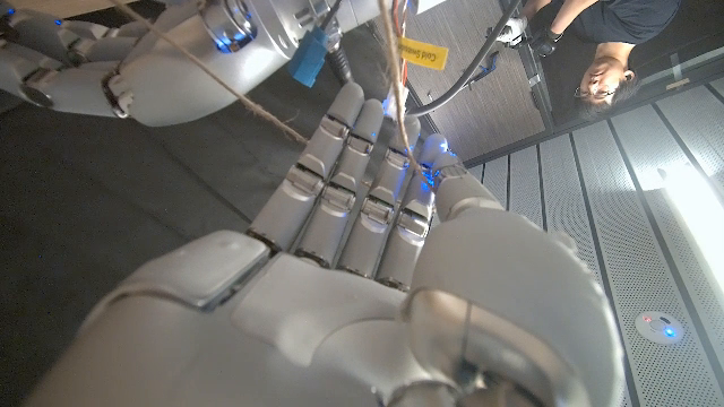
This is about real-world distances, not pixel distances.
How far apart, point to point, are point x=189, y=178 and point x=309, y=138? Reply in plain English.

~286 mm

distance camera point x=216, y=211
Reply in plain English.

Its depth is about 466 mm.

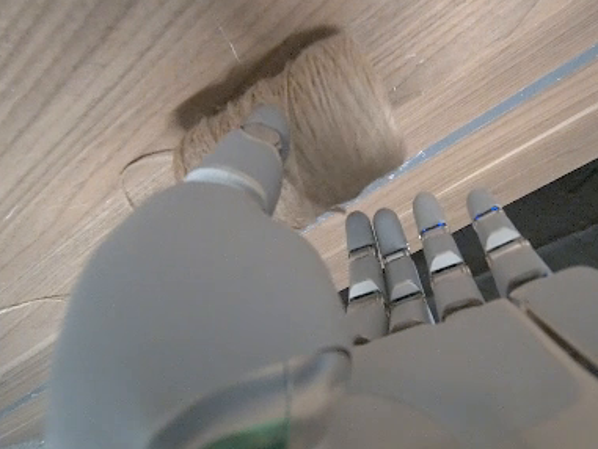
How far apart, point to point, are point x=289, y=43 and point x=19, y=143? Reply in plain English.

~138 mm

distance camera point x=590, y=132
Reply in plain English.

Its depth is about 363 mm.

